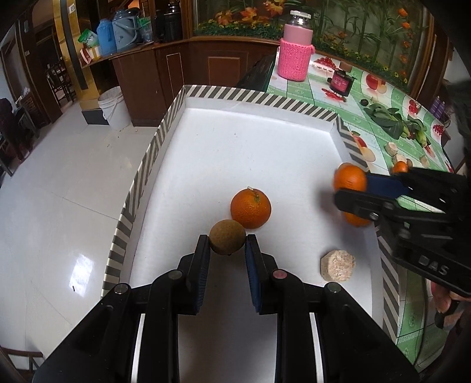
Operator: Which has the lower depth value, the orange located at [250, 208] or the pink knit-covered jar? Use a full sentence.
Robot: Looking at the orange located at [250, 208] and the pink knit-covered jar, what sits nearer the lens is the orange.
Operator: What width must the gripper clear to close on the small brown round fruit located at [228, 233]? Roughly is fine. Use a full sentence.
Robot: The breadth of the small brown round fruit located at [228, 233] is about 1 inch.
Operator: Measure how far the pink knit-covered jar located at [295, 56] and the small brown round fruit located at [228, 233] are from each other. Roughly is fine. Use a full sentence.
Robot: The pink knit-covered jar located at [295, 56] and the small brown round fruit located at [228, 233] sit about 16 inches from each other.
